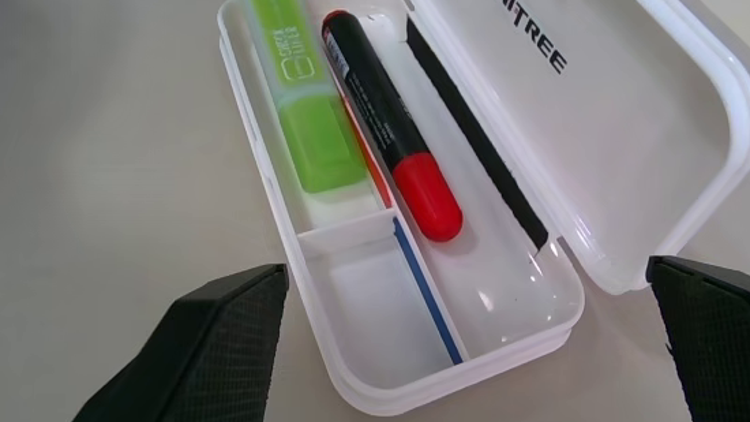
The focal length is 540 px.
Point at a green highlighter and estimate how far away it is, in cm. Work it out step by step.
Pixel: (302, 97)
Opposite edges: (268, 87), (326, 66)
Span in pixels = √((326 − 268)² + (87 − 66)²) = 62 px
Physical span ≈ 2.7 cm
Distance from the camera = focal length × physical span / span in pixels = 540 × 2.7 / 62 = 23.5 cm
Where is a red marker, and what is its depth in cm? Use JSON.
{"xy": [389, 119], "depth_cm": 22.1}
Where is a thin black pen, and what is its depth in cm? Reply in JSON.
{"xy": [477, 130], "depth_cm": 22.6}
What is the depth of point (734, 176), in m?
0.122
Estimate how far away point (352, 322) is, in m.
0.188
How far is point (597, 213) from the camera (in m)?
0.182
